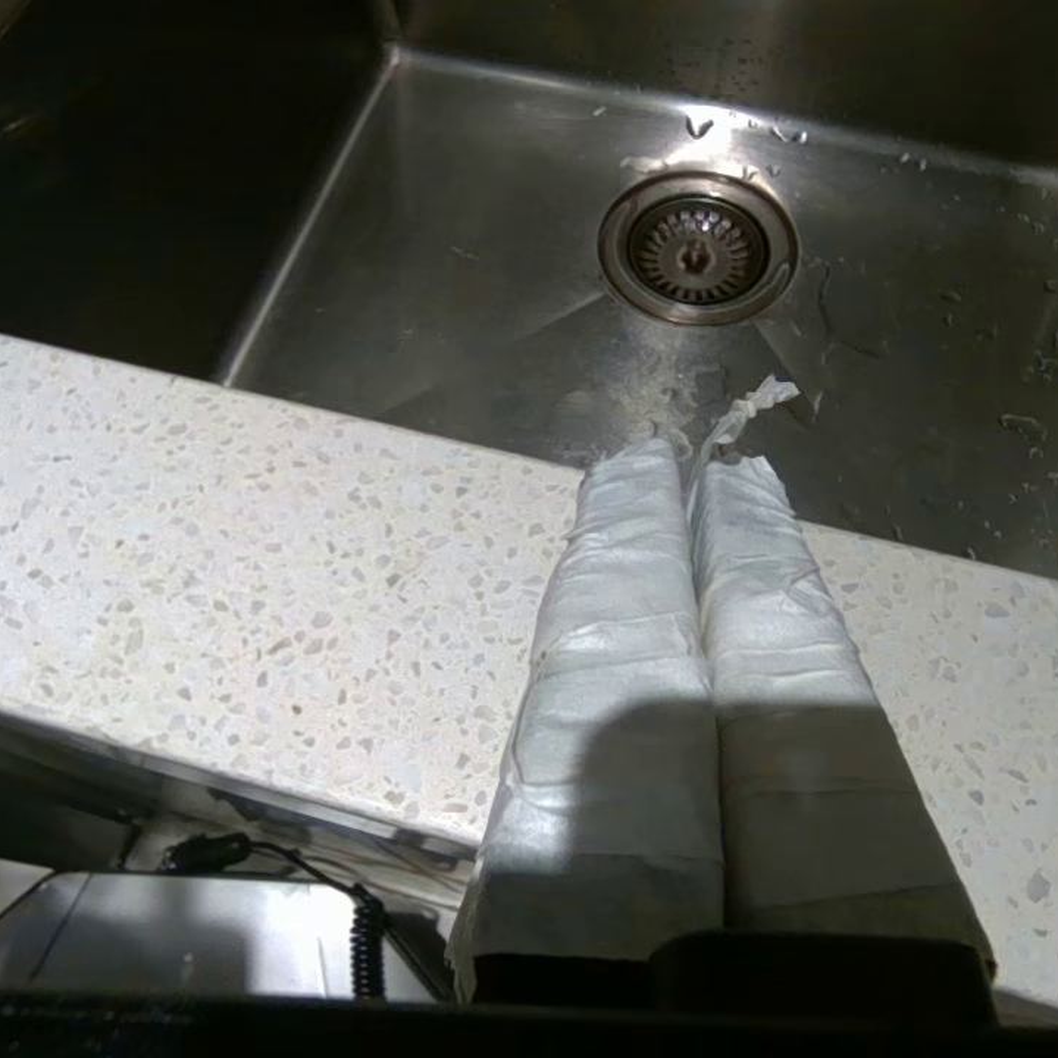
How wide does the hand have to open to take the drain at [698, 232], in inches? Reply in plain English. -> The width of the drain at [698, 232] is 4.4 inches.
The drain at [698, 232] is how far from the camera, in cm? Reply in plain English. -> Relative to the camera, the drain at [698, 232] sits at a depth of 54.9 centimetres.
